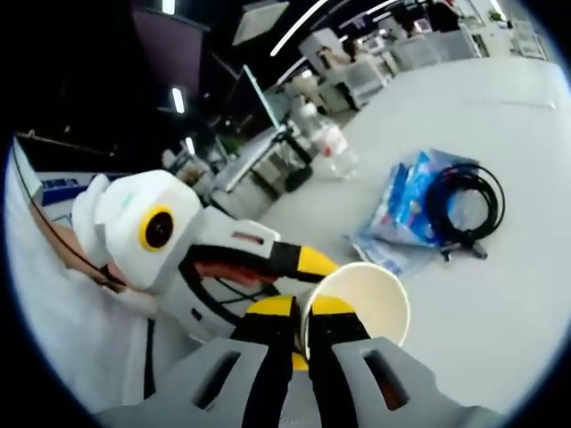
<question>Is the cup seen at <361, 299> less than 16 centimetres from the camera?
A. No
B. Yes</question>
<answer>B</answer>
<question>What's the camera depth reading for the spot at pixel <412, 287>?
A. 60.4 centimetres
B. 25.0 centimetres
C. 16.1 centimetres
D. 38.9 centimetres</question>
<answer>C</answer>
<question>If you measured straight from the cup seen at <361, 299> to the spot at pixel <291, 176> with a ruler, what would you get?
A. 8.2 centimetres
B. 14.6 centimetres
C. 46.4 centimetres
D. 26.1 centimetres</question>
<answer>C</answer>
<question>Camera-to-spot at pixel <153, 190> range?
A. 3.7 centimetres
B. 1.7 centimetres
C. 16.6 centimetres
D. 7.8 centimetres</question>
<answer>D</answer>
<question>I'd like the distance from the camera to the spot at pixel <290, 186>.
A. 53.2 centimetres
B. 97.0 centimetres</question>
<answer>A</answer>
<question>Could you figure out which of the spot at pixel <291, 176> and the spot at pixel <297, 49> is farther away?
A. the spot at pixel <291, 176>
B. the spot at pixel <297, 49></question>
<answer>B</answer>
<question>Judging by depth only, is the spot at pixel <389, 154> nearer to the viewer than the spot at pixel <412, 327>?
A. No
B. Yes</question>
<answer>A</answer>
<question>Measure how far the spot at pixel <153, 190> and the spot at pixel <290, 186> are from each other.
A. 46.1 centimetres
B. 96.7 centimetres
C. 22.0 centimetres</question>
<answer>A</answer>
